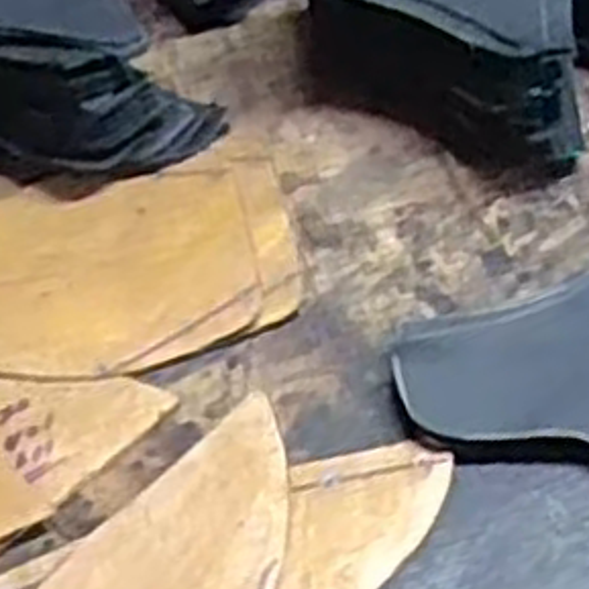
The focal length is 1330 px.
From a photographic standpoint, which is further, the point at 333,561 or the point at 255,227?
the point at 255,227

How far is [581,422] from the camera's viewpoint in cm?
38.5

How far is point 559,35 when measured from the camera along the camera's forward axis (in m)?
0.430

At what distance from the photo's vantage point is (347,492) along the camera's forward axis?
1.264ft

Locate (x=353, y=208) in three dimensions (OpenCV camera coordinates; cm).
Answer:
(2.1, -3.0, 46.4)

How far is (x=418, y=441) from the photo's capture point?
1.291ft

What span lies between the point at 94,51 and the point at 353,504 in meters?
0.166

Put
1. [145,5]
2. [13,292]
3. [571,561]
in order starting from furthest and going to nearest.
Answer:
[145,5], [13,292], [571,561]

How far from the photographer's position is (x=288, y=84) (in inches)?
19.96

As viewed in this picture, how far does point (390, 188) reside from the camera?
0.469m

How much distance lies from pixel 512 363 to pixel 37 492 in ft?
0.475

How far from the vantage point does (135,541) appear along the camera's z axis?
380 mm

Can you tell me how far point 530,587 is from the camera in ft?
1.193

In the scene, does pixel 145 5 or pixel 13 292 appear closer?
pixel 13 292

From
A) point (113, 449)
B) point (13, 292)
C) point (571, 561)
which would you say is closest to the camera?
point (571, 561)

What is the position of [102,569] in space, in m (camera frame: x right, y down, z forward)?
(-0.053, 0.076, 0.375)

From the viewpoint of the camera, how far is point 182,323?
432 millimetres

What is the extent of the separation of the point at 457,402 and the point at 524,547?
1.84 inches

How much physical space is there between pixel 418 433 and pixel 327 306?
61 mm

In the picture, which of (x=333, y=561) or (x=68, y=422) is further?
(x=68, y=422)

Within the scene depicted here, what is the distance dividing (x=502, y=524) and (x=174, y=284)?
136 millimetres

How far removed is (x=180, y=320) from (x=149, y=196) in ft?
0.187

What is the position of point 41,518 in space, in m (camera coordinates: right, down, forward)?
(-0.072, 0.064, 0.388)
